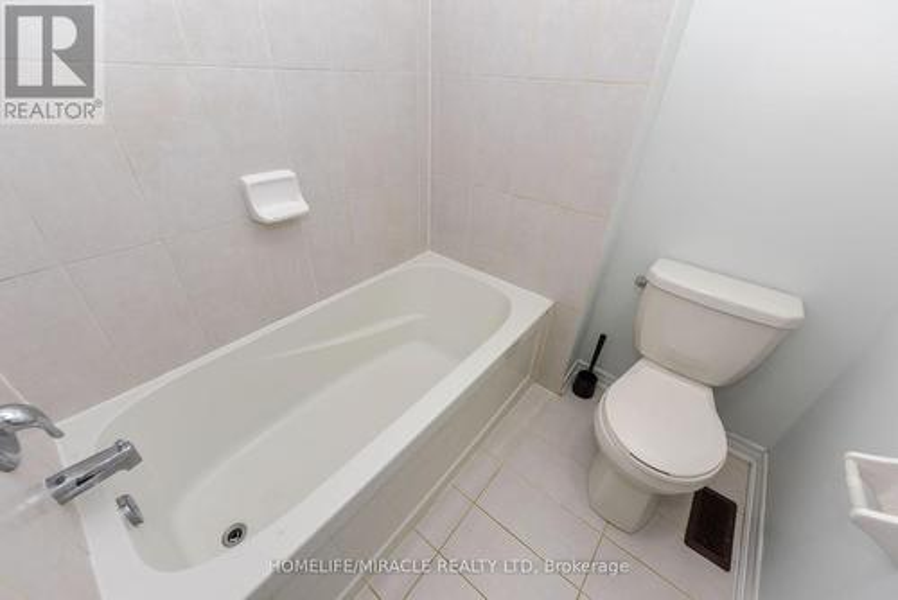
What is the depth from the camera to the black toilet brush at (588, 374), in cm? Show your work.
Edge pixels: (601, 333), (584, 399)
Real size parallel to the image plane ≈ 31.8 cm
Size in the image = √((601 - 584)² + (399 - 333)²) = 68 px
Focal length ≈ 340 px
Depth = focal length · real size / size in the image = 340 · 31.8 / 68 = 159.0 cm
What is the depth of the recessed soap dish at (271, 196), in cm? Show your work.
Edge pixels: (246, 204), (301, 189)
Real size parallel to the image plane ≈ 17.6 cm
Size in the image = √((301 - 246)² + (204 - 189)²) = 57 px
Depth = focal length · real size / size in the image = 340 · 17.6 / 57 = 105.0 cm
